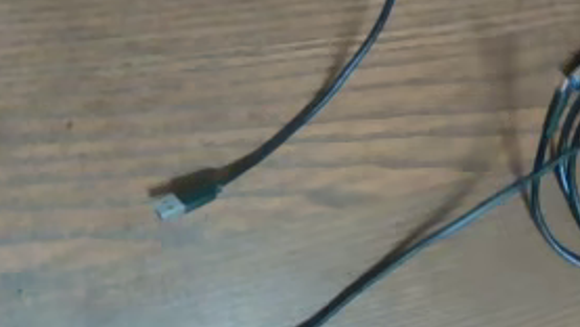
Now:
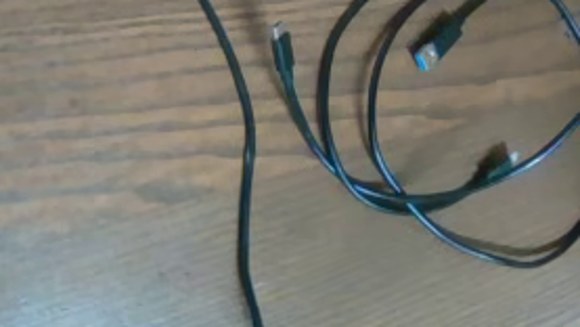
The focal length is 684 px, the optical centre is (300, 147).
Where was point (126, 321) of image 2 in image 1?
[294, 312]
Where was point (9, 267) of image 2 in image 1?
[197, 257]
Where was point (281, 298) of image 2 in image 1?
[436, 302]
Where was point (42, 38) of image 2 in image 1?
[228, 60]
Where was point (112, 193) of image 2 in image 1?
[284, 197]
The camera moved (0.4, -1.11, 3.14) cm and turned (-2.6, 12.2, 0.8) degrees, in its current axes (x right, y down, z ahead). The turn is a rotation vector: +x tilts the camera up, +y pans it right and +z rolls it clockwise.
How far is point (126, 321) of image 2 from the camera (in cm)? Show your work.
Same point in image 1: (294, 312)
Lens distortion: small
With the camera's turn undone = (294, 312) rotated by (2.6, -12.2, -0.8) degrees = (149, 284)
Shift in y = 284 − 321 = -37 px
Pixels from centre = 284 − 147 = 137 px
Depth = (focal length × move down − pixels from centre × move ahead) ÷ shift = (684 × (-1.11) − 137 × 3.14) ÷ (-37) = (-759.24 − 430.18) ÷ (-37) = -1189.42 ÷ (-37) = 32.1 cm
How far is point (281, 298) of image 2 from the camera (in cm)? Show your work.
Same point in image 1: (436, 302)
Lens distortion: small
With the camera's turn undone = (436, 302) rotated by (2.6, -12.2, -0.8) degrees = (290, 266)
Shift in y = 266 − 298 = -32 px
Pixels from centre = 266 − 147 = 119 px
Depth = (focal length × move down − pixels from centre × move ahead) ÷ shift = (684 × (-1.11) − 119 × 3.14) ÷ (-32) = (-759.24 − 373.66) ÷ (-32) = -1132.9 ÷ (-32) = 35.4 cm
